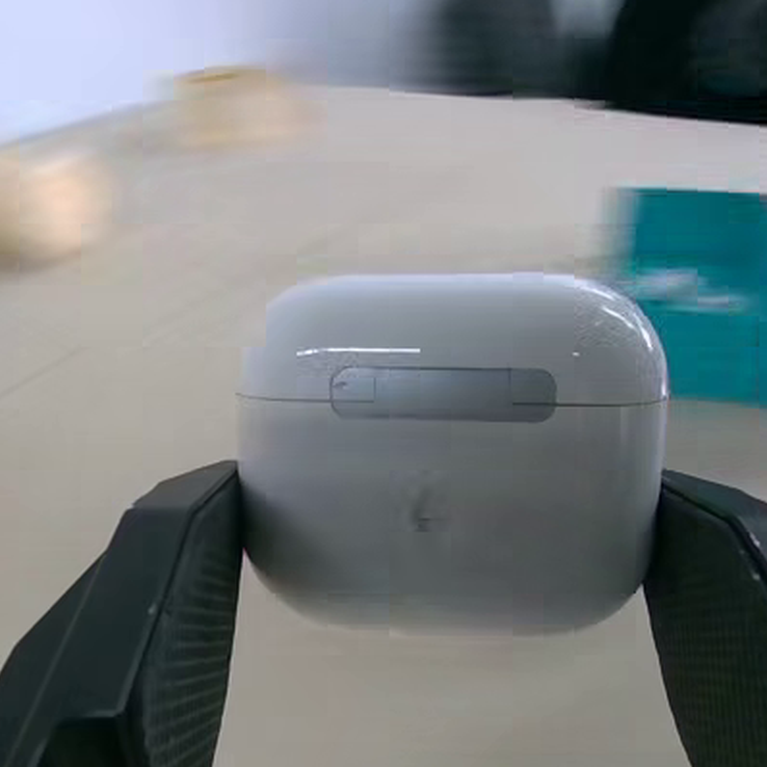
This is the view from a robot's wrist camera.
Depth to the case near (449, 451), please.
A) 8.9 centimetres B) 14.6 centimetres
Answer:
A
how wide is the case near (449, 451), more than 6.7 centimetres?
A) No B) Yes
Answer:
A
